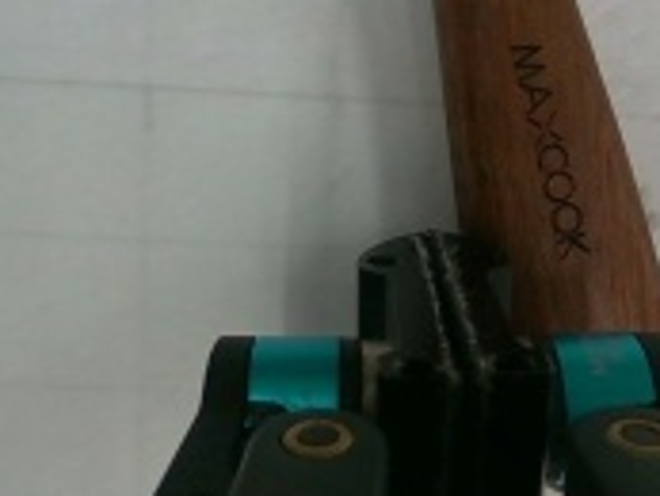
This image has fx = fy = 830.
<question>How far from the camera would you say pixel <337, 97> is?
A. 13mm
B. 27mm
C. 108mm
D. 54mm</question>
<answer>C. 108mm</answer>
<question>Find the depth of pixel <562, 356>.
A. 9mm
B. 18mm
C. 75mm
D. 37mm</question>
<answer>C. 75mm</answer>
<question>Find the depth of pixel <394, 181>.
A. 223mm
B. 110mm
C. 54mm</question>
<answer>B. 110mm</answer>
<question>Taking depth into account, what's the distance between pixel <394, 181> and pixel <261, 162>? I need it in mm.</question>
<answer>18mm</answer>
